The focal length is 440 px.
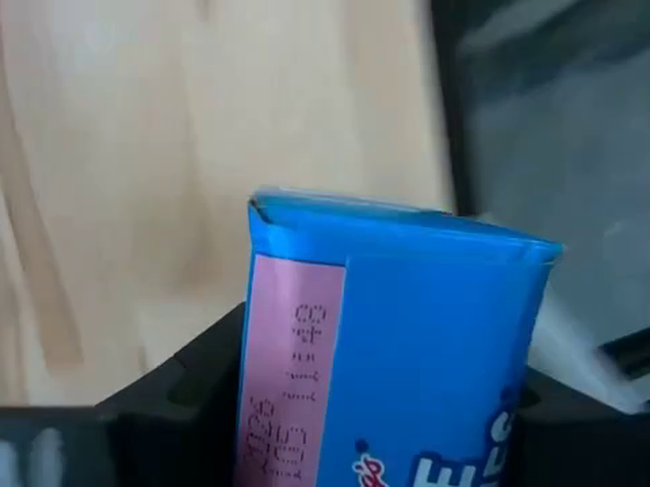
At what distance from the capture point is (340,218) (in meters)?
0.053

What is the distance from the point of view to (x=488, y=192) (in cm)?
27.0

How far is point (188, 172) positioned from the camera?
209 millimetres

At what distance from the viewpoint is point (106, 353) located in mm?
200

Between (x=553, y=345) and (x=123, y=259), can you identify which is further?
(x=553, y=345)

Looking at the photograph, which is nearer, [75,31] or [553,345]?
[75,31]

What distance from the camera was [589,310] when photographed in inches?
12.03

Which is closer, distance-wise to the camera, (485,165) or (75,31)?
(75,31)

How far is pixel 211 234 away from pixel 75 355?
0.279 ft

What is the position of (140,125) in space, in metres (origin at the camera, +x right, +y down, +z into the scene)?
(-0.087, -0.055, 0.199)

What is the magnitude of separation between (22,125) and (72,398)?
12.7 cm

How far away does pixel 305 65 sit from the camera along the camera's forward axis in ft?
0.741

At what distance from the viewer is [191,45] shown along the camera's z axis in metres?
0.205

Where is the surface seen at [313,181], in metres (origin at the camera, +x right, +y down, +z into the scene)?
(-0.006, -0.032, 0.231)

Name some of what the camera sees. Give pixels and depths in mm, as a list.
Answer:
- blue cereal box (398,345): 55 mm

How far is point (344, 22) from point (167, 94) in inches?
3.95

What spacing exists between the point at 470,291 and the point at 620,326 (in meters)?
0.325

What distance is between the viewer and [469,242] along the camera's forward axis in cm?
5.4
